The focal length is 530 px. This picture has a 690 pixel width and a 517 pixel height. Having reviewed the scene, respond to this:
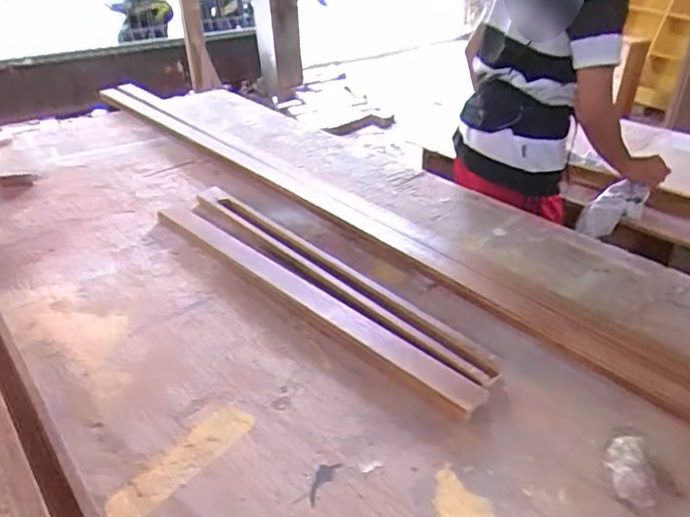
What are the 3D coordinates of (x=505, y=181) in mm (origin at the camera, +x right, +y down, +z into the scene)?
(476, -229, 1572)

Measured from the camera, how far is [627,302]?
102.4 centimetres

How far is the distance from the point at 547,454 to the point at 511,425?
0.211 ft

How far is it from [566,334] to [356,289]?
397 mm

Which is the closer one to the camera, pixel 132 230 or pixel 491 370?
pixel 491 370

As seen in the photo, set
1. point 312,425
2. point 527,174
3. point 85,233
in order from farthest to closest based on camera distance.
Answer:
point 527,174
point 85,233
point 312,425

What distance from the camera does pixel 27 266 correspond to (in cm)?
115.8

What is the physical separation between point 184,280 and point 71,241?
1.035 feet

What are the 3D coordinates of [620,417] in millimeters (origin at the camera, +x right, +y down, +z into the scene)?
(418, 242, 805)

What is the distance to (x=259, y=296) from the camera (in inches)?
42.19

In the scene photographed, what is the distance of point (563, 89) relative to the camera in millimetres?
1344

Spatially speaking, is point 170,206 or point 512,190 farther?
point 512,190

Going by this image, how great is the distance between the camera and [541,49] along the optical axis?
1265 mm

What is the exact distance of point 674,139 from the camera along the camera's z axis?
6.813 ft

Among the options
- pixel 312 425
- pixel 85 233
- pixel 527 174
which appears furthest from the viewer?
pixel 527 174

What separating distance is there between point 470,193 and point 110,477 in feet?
3.515

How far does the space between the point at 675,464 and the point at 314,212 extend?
2.803 ft

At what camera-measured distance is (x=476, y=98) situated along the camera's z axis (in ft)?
4.798

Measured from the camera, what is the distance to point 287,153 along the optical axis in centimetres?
184.7

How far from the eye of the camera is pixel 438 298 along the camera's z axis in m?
1.092

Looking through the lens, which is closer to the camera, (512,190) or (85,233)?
(85,233)

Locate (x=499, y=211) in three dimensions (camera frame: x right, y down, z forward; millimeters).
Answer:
(398, -121, 1371)

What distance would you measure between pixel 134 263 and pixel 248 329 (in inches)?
13.67
